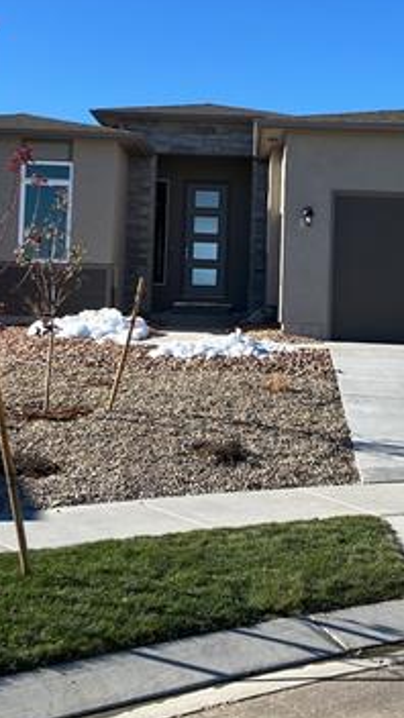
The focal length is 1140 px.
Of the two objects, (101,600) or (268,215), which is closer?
(101,600)

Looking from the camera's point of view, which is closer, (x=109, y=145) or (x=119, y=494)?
(x=119, y=494)

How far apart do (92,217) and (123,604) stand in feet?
41.9

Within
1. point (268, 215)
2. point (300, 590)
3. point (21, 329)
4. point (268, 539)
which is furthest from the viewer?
point (268, 215)

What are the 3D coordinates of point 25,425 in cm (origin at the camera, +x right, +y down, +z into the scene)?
(-173, 64, 1152)

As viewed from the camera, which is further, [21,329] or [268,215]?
[268,215]

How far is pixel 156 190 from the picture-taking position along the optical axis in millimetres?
20816

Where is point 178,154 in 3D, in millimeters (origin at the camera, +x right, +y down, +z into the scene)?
(-433, -3746, 20668)

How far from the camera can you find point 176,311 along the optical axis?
20567mm

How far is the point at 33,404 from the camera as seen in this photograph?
489 inches

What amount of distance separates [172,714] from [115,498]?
14.4 ft

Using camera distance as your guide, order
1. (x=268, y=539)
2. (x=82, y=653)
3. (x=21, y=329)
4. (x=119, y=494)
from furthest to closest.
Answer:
(x=21, y=329), (x=119, y=494), (x=268, y=539), (x=82, y=653)

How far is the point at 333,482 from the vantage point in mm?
10370

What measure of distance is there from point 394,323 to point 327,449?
646 centimetres

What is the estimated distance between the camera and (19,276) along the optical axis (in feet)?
59.1

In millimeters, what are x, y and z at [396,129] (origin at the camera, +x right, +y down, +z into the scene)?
(2945, -3476, 16893)

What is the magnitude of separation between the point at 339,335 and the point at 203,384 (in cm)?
470

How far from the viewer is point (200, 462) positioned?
10516 millimetres

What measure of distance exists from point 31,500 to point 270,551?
8.20 feet

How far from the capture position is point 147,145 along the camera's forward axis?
1964 cm

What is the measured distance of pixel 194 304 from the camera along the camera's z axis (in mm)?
20908

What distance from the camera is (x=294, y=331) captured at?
17.3m

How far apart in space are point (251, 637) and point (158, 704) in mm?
928
